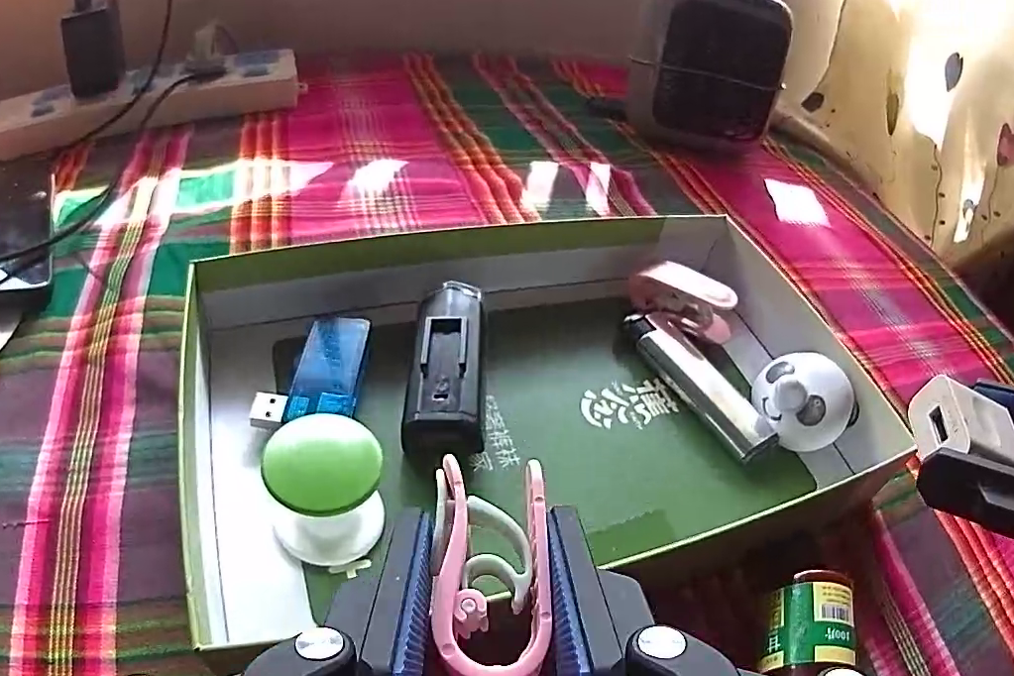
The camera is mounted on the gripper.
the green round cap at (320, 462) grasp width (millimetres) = 33
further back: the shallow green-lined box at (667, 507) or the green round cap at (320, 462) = shallow green-lined box
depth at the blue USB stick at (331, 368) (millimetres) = 205
